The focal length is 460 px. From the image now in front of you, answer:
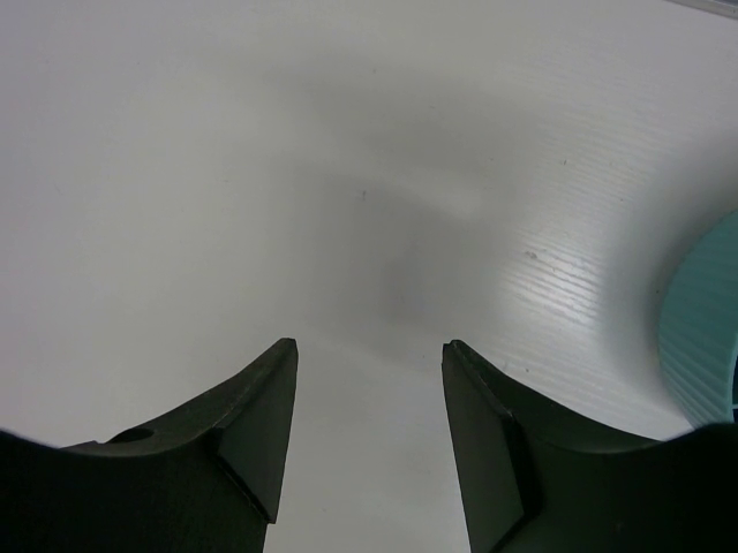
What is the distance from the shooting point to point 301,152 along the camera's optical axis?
0.274 m

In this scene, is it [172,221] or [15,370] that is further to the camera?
[15,370]

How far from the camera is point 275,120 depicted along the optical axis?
0.902ft

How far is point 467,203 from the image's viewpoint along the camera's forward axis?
0.257 metres

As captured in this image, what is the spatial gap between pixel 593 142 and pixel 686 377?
0.126 metres

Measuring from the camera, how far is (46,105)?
30.9 cm

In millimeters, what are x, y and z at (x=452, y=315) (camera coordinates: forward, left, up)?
(269, -44, -19)

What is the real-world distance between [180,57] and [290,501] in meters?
0.302

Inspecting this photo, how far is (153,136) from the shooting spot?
0.295 m

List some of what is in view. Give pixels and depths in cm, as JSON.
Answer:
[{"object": "teal tub", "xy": [703, 346], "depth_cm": 17.2}]

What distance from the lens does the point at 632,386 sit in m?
0.252

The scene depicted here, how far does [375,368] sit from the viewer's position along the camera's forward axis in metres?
0.284

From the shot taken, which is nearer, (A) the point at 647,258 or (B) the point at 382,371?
(A) the point at 647,258

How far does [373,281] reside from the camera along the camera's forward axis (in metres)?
0.276

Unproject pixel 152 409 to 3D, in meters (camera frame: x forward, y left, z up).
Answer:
(0.327, 0.163, -0.093)

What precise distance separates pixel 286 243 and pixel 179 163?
0.295ft

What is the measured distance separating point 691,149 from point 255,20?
0.253 m

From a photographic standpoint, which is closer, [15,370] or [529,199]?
[529,199]
